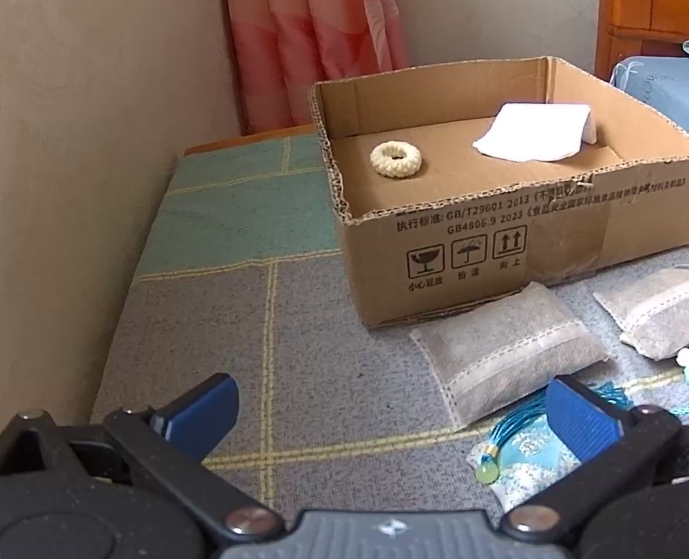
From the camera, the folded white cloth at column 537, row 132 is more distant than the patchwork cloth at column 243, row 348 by 9.2 centimetres.
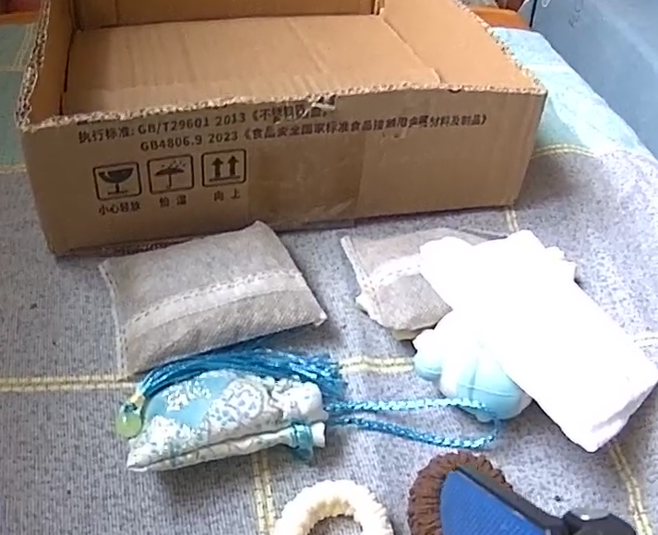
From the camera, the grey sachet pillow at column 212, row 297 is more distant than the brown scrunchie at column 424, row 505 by 5.5 centimetres.
